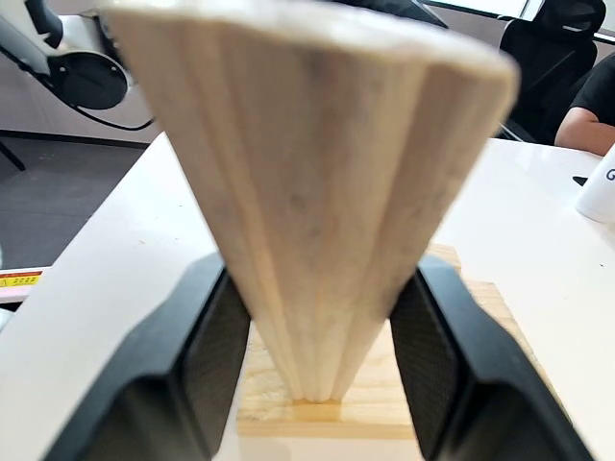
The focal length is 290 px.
Input: From the camera, how far is point [138, 176]?
Output: 386 mm
Input: From the camera, how far is point [130, 435]?
Output: 51 mm
Input: From the camera, how far is point [318, 321]?
Output: 79 mm
Input: From the camera, how far is point [16, 316]?
Output: 230 mm
Input: From the camera, how far is point [56, 359]?
Output: 210 mm
Input: From the camera, how far is point [42, 56]?
Output: 244 mm
Input: Give the depth of point [65, 294] relative to the camera.
Output: 249 mm
Input: How far is it from point [138, 176] over to point [42, 56]?
Output: 159 mm
